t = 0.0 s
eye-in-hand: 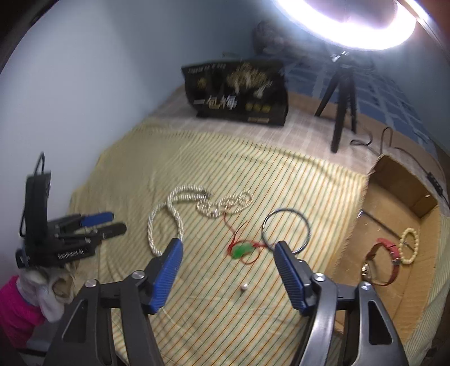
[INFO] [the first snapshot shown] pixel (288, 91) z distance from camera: 46 cm.
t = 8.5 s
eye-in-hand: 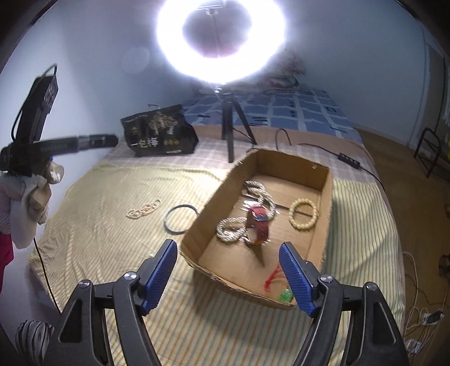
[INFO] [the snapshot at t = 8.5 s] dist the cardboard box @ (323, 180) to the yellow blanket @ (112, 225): 47 cm.
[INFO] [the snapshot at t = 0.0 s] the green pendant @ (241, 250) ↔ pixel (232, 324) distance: 10 cm.
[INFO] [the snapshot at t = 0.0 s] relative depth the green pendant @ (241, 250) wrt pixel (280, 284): 3 cm.
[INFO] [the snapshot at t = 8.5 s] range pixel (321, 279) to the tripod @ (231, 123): 41 cm.
